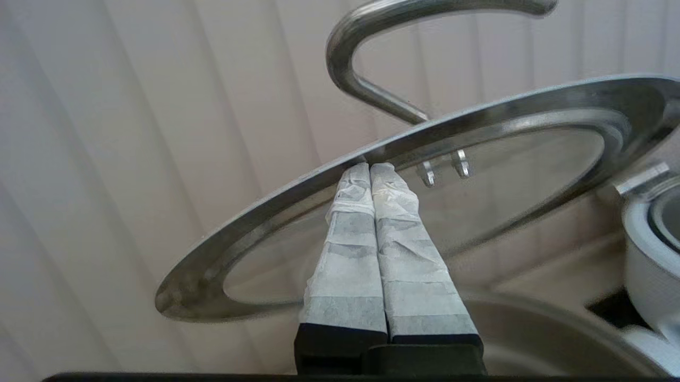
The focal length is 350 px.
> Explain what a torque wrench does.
A torque wrench tightens a bolt or nut to a specific torque.
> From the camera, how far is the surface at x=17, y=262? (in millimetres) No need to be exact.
349 millimetres
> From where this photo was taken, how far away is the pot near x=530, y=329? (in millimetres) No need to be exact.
340 millimetres
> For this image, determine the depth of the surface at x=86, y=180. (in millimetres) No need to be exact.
339 millimetres
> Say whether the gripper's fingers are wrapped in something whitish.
Yes, the gripper's fingers are wrapped in whitish tape.
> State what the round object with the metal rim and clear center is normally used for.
Covering a pot or pan.
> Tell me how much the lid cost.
Can't tell from the photo.
